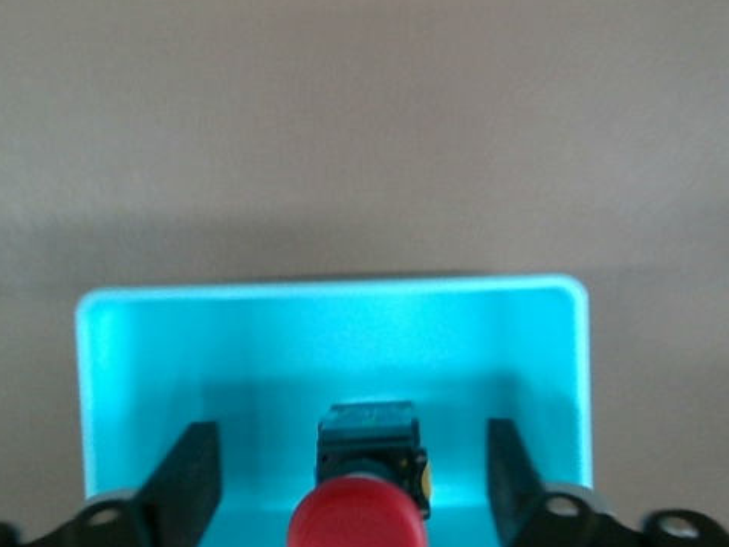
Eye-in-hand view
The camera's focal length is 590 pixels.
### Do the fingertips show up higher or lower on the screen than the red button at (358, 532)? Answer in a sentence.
The fingertips are higher in the photo.

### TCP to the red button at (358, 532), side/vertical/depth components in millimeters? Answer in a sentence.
2 millimeters right, 17 millimeters down and 14 millimeters back to get there.

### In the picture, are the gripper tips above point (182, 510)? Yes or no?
Yes.

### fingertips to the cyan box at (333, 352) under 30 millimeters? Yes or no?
no

